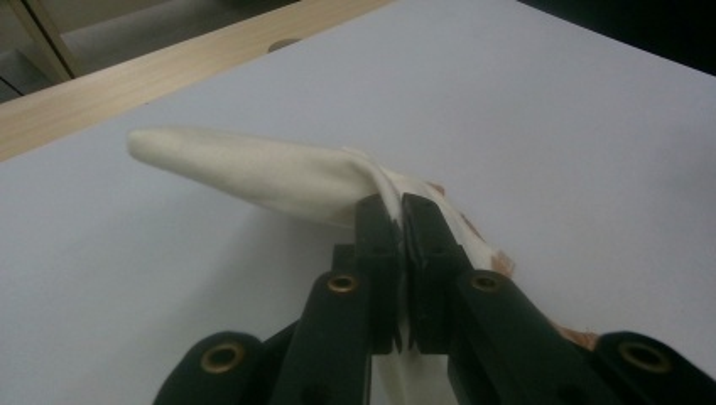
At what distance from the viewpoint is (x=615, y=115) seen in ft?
0.980

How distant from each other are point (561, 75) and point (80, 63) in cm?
161.8

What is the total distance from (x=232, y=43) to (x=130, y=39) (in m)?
1.448

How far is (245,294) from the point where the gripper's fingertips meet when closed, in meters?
0.106

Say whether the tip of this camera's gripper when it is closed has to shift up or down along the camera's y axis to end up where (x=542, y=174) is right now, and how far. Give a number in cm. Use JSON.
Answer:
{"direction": "up", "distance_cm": 2.7}

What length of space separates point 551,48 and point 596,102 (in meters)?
0.086

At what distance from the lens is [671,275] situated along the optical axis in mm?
208

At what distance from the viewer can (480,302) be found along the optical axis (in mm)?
66

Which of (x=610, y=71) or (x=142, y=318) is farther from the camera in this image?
(x=610, y=71)

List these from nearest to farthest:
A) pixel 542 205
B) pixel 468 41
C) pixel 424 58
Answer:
pixel 542 205 < pixel 424 58 < pixel 468 41

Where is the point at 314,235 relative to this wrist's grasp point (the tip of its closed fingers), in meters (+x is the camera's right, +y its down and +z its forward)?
(-0.034, 0.011, 0.096)

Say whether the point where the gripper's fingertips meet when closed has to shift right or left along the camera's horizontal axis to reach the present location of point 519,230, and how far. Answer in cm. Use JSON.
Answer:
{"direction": "right", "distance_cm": 8.8}

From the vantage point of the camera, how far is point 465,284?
0.071 metres

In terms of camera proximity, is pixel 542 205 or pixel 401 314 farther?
pixel 542 205

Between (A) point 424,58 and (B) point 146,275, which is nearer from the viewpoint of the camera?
(B) point 146,275

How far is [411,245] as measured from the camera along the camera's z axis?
3.44 inches

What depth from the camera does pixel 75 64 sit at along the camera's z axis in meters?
1.146

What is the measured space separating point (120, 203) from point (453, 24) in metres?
0.343

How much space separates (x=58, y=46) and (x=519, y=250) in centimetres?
141.1

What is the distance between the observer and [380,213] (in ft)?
0.325

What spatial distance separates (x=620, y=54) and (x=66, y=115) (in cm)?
50.3

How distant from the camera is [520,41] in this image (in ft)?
1.199

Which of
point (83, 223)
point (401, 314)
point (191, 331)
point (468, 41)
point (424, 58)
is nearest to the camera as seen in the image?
point (401, 314)

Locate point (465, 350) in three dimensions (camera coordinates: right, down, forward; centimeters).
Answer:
(2.0, 2.8, 6.9)

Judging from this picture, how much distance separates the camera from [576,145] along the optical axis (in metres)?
0.272

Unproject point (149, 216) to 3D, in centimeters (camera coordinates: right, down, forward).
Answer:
(-12.1, 0.8, 21.0)

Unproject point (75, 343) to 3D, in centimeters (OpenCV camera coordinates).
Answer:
(-13.0, 6.5, 16.7)
